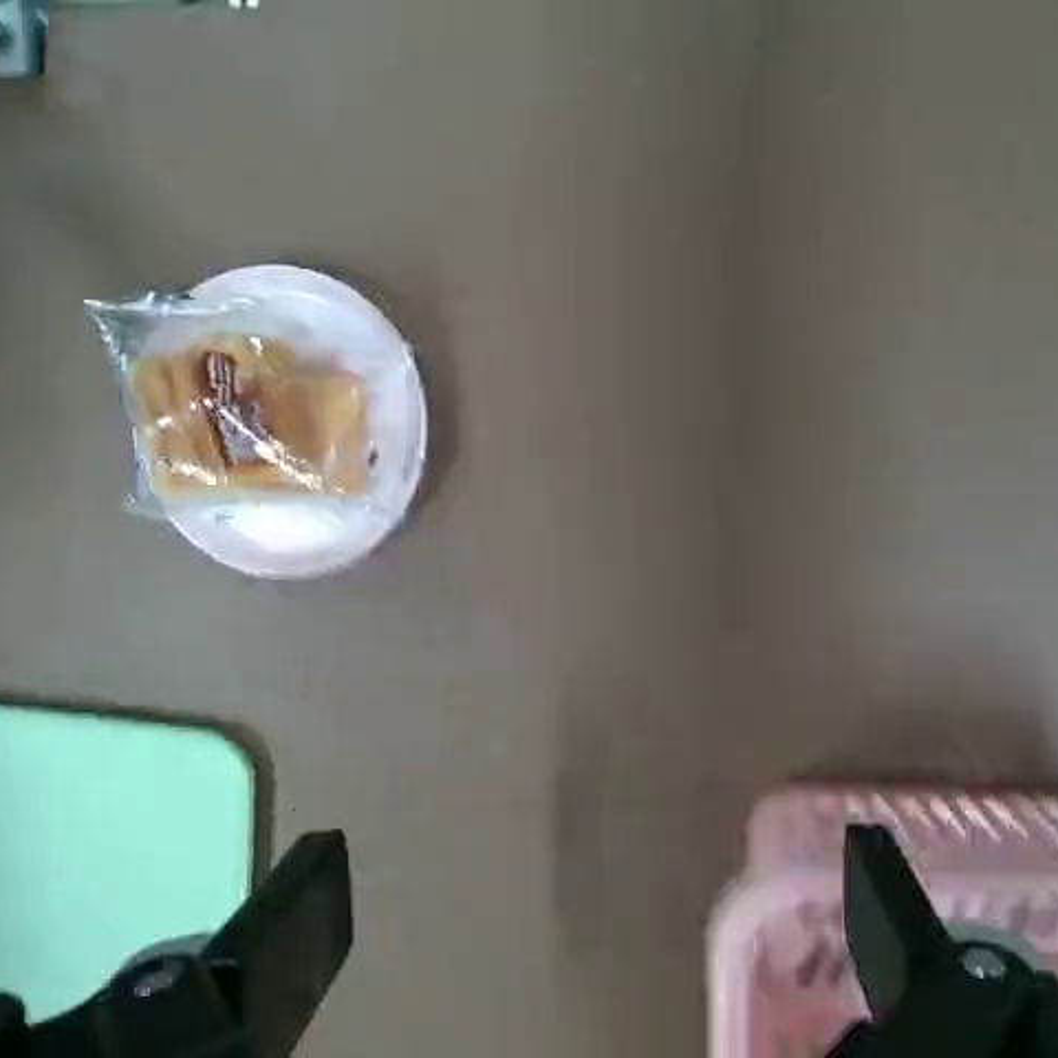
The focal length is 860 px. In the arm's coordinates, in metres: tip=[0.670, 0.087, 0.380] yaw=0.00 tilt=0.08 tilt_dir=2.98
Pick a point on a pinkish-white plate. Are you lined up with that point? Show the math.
Pinkish-white plate: at (287, 538)
Where the gripper would land: (689, 561)
Error right in the image ~ -0.250 m
Error up in the image ~ 0.013 m
Image right, in the arm's axes = (cos(yaw), sin(yaw)) = (cos(0.00), sin(0.00)) = (1.000, 0.000)
Image up, in the arm's axes = (-sin(yaw), cos(yaw)) = (0.000, 1.000)
Move = error right * image right + error up * image up = -0.250 * (1.000, 0.000) + 0.013 * (0.000, 1.000) = (-0.250, 0.013) m
Goal = tip + move = (0.670, 0.087) + (-0.250, 0.013) = (0.420, 0.100) m
Distance to move = sqrt((-0.250)**2 + 0.013**2) = 0.250 m
Lined up (within 0.02 m)? 0.250 >= 0.02, so no
